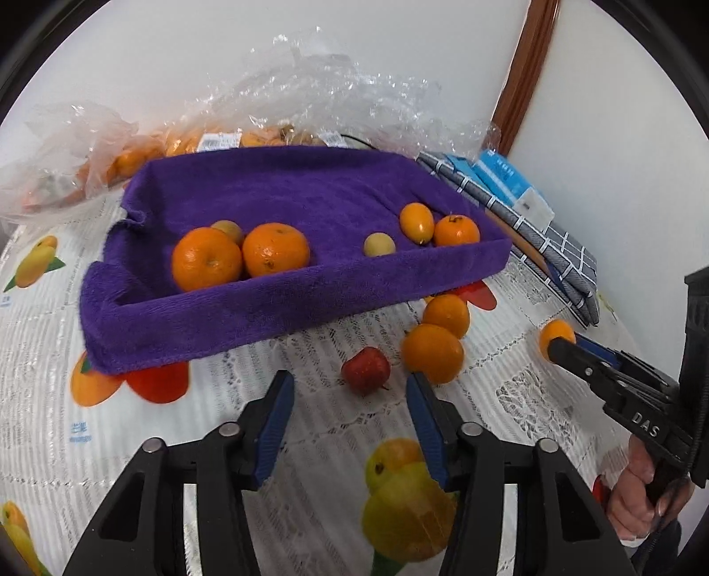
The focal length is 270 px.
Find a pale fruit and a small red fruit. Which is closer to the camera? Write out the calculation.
Pale fruit: at (377, 244), depth: about 19.0 cm
Small red fruit: at (368, 371), depth: about 12.9 cm
Comparison: 12.9 < 19.0
Answer: small red fruit
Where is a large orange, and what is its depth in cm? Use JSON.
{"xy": [205, 258], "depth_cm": 12.6}
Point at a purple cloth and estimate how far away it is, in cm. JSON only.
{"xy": [336, 195], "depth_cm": 26.8}
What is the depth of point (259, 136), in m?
0.29
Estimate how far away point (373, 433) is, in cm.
12.4
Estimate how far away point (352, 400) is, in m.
0.13
